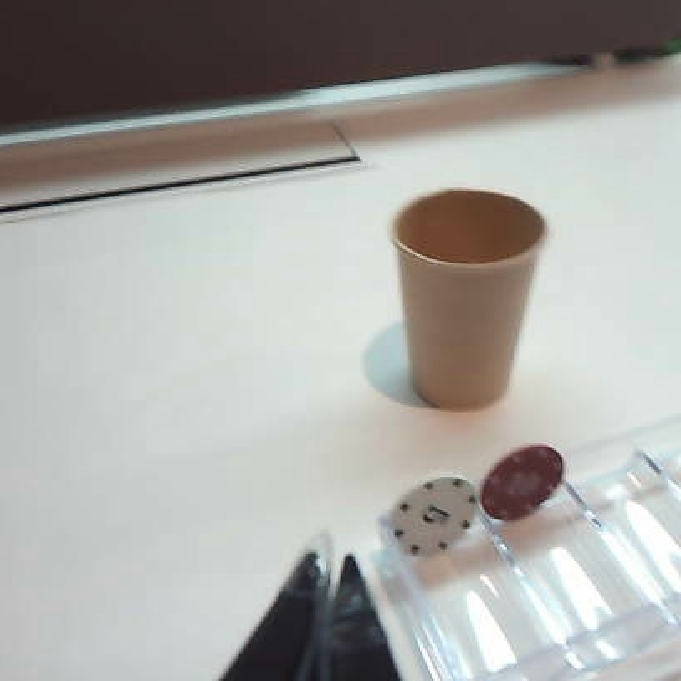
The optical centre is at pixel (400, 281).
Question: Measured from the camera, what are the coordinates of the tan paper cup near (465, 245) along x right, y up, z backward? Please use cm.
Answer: (3.3, 1.8, -38.4)

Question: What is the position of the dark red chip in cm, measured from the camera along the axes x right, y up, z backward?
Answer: (5.0, -7.8, -30.5)

